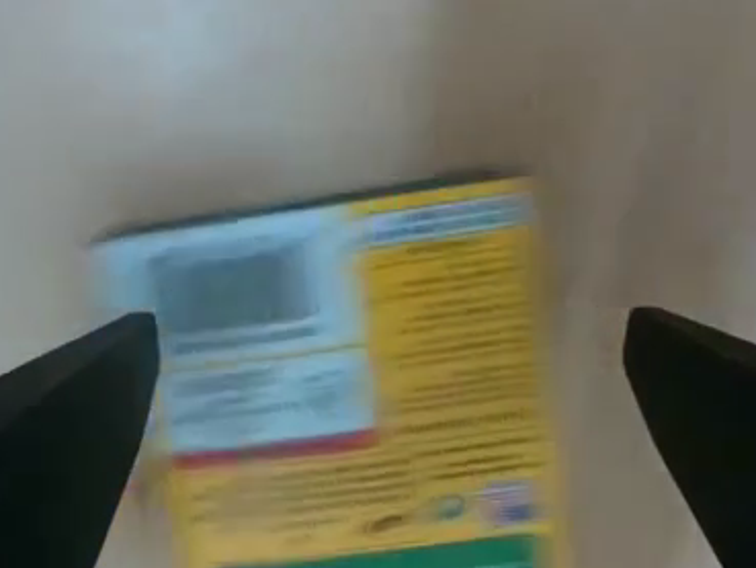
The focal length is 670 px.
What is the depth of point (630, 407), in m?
0.123
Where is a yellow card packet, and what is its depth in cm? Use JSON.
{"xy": [357, 370], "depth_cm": 11.3}
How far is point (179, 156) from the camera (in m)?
0.116
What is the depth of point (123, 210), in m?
0.119
